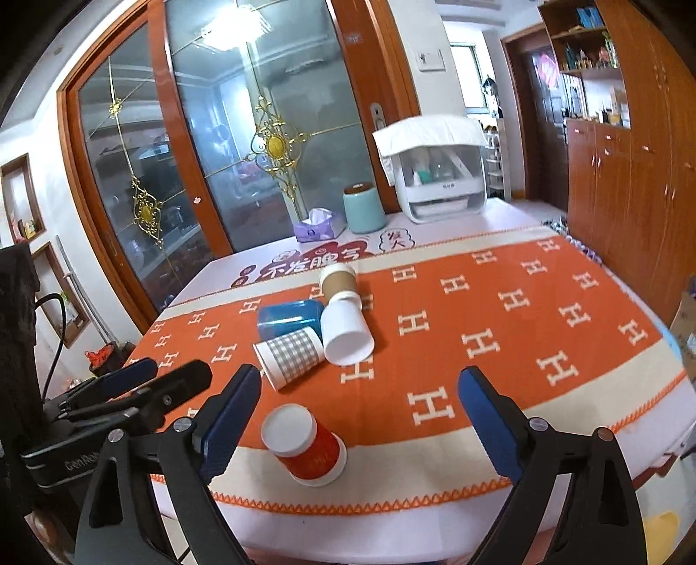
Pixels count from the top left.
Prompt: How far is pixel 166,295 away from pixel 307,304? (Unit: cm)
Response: 149.9

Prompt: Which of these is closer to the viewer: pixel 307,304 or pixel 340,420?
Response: pixel 340,420

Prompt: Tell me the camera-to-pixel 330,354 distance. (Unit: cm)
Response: 35.4

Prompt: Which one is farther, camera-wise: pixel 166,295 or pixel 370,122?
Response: pixel 166,295

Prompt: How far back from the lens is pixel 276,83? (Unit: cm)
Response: 65.4

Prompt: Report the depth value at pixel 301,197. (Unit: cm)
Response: 89.9

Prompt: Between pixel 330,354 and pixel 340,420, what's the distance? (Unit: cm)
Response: 9.2

